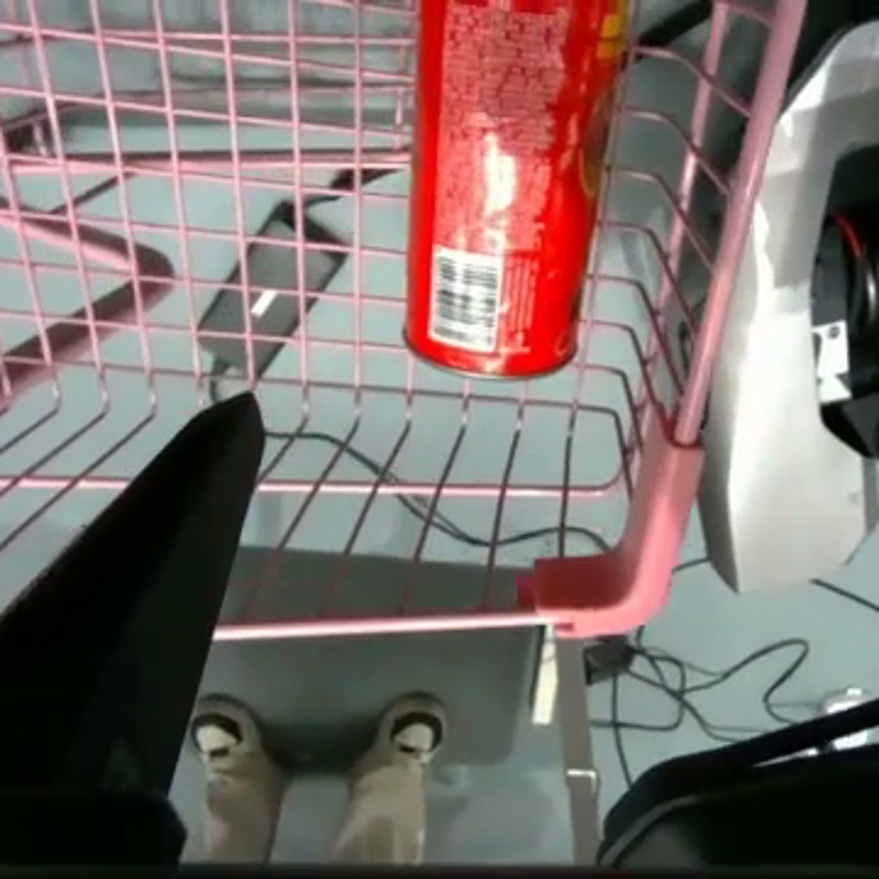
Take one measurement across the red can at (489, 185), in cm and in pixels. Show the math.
Physical span ~ 5.9 cm
Edges: (412, 182), (598, 190)
Span in the image = sqrt((598 - 412)**2 + (190 - 182)**2) = 186 px
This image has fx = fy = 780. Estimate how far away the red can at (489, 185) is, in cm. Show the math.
Depth = focal length * physical span / span in the image = 780 * 5.9 / 186 = 24.7 cm
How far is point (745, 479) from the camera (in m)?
0.826
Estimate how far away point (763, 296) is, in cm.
72.2
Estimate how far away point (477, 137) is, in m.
0.229
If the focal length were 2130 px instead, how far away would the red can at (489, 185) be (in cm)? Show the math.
Depth = focal length * physical span / span in the image = 2130 * 5.9 / 186 = 67.6 cm
